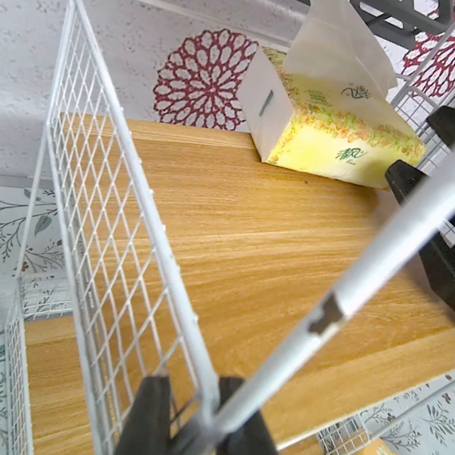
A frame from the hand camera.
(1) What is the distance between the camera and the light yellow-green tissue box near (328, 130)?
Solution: 241 mm.
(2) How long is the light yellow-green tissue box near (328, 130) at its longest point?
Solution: 131 mm.
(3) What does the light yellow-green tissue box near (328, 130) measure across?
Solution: 66 mm.
